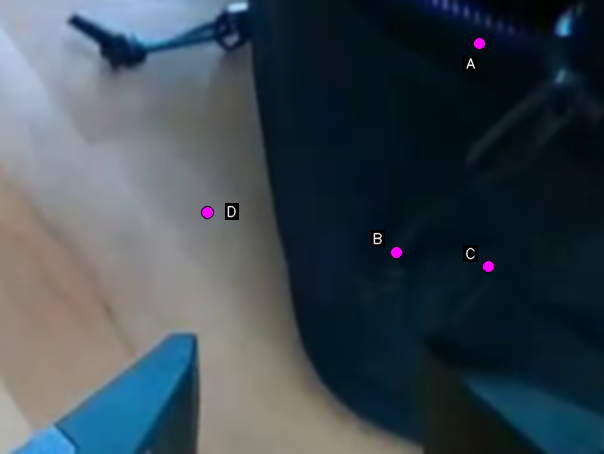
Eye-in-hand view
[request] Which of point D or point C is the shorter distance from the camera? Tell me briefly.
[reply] That would be point C.
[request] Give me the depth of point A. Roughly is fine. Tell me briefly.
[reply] It's 0.10 meters away.
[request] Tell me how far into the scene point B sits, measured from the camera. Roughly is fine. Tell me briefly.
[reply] 0.13 meters.
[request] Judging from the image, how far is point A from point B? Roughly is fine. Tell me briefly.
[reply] That's roughly 0.04 meters.
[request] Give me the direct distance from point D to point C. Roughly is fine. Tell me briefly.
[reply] Around 0.08 meters.
